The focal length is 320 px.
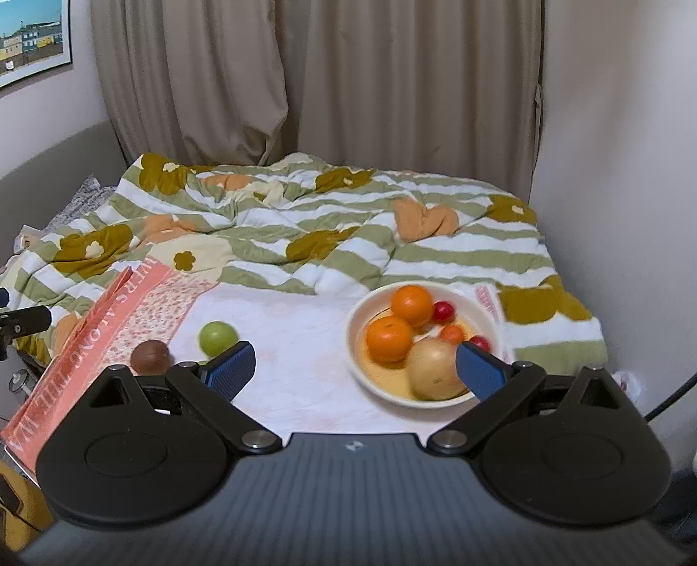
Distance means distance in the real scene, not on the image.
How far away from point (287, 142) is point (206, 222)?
25.15 inches

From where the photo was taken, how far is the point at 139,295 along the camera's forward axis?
1.631 feet

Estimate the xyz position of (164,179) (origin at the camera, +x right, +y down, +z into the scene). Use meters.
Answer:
(-0.729, -0.344, 1.076)

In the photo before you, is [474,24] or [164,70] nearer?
[474,24]

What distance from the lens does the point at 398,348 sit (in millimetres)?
368

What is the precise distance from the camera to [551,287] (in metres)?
0.642

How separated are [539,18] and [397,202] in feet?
3.400

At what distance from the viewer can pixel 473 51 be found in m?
1.093

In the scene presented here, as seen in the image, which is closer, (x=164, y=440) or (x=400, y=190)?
(x=164, y=440)

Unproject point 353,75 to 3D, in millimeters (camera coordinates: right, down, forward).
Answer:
(2, -842, 1248)

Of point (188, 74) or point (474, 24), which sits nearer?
point (474, 24)

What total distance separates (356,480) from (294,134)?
1.553 m

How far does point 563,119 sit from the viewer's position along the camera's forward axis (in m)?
0.933

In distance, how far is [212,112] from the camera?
4.193 ft

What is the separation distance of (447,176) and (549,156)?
1.700 feet

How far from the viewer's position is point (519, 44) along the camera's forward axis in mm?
1001

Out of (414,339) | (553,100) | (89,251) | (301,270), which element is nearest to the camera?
(414,339)

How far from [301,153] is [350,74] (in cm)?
43.4

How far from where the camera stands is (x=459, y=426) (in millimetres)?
62

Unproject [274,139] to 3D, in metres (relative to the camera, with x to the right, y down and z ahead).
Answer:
(-0.350, -0.578, 1.348)

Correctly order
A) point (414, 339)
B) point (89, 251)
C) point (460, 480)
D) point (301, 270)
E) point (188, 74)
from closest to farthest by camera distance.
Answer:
1. point (460, 480)
2. point (414, 339)
3. point (301, 270)
4. point (89, 251)
5. point (188, 74)

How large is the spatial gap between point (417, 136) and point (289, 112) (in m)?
0.591

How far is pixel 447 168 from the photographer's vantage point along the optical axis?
4.788 ft
